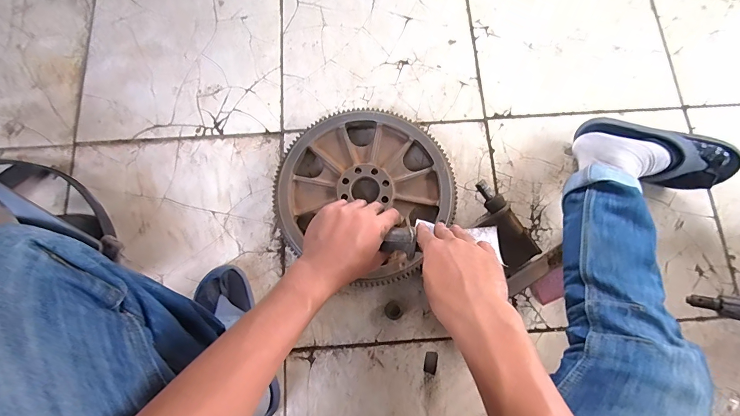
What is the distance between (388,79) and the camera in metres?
0.737

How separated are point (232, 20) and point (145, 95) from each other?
23.7cm

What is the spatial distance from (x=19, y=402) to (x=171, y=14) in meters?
0.792

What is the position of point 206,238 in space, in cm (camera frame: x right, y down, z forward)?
(-29.9, 5.6, 66.0)

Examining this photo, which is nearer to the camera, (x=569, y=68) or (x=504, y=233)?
(x=504, y=233)

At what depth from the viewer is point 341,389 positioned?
1.990ft

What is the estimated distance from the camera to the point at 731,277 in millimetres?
653

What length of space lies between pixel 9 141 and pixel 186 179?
0.350 meters

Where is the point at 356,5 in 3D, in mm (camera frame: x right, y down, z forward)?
(-28, -433, 774)

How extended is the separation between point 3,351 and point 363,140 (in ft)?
1.911

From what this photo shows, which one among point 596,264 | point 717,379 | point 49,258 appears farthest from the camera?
point 717,379

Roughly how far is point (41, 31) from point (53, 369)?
0.879 m

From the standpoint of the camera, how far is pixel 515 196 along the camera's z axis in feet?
2.238

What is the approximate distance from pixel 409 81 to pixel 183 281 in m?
0.572

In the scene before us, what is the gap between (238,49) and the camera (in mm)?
749

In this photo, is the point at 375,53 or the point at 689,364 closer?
the point at 689,364

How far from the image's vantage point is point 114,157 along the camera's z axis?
0.702 m

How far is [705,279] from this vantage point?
0.652 m

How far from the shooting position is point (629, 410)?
35.6 cm

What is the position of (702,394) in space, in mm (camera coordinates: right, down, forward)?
(328, 184, 356)

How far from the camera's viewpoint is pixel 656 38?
75.0 centimetres

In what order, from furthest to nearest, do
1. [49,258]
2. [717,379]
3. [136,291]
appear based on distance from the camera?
[717,379]
[136,291]
[49,258]

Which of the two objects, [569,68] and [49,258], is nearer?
[49,258]
